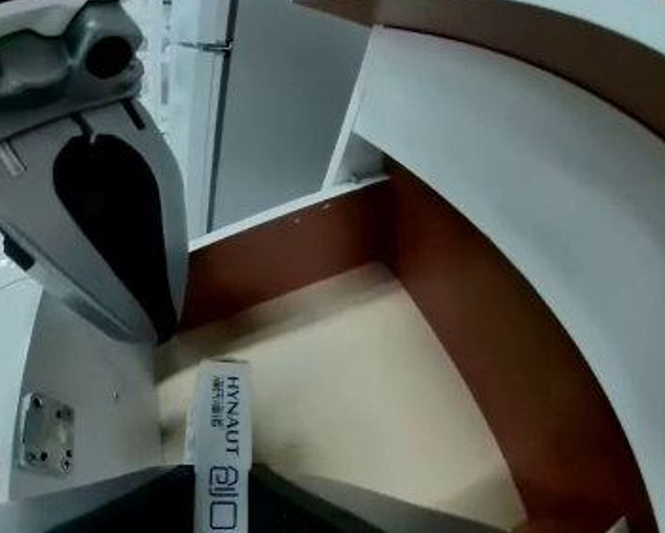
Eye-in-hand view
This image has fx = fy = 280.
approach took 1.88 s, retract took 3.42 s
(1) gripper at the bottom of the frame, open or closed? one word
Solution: Closed
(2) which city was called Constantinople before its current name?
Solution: Istanbul
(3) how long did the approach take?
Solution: 1.88 s
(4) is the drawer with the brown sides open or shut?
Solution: it's open
(5) Find the distance between pixel (324,266) and the camera. (in inches) Answer in a sentence.
Solution: That's 12.1 inches.
(6) Less than 35 inches between the lens and pixel (228,80)?
Solution: yes
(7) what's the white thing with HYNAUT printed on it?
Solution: It's a slim white box with dark lettering.
(8) depth from camera for the open drawer at (368,357)
(in inches) Tell me briefly.
Solution: Somewhere near 10.3 inches.
